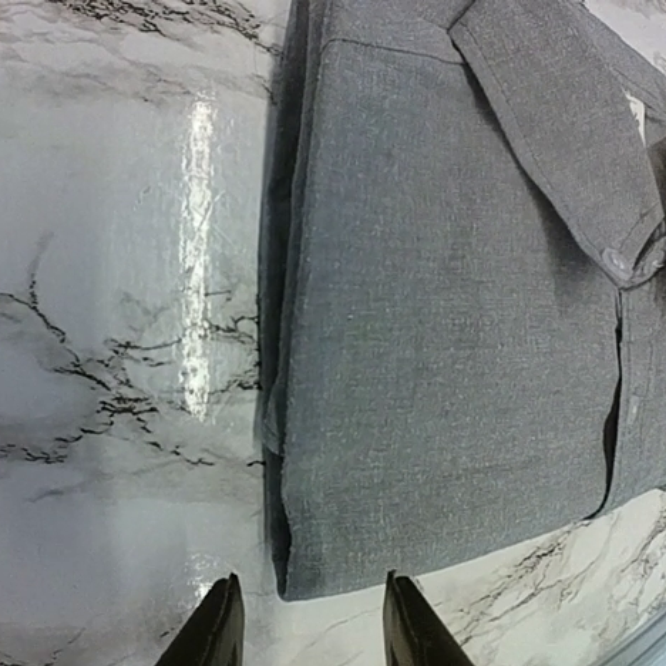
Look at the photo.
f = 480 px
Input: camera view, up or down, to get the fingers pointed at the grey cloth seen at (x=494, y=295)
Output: Up.
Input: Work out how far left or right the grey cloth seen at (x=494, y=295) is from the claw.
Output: 5.4 centimeters right.
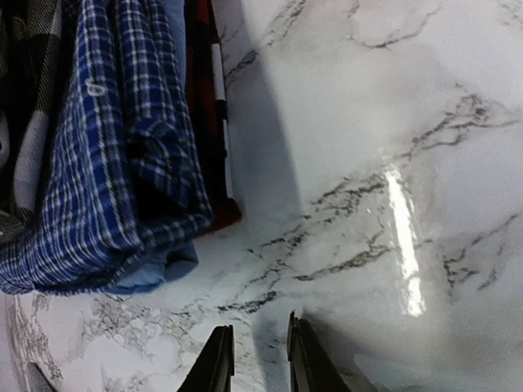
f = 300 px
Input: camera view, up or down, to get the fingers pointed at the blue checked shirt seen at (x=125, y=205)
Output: Up.
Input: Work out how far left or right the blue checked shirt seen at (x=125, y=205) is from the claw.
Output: 2.8 centimeters left.
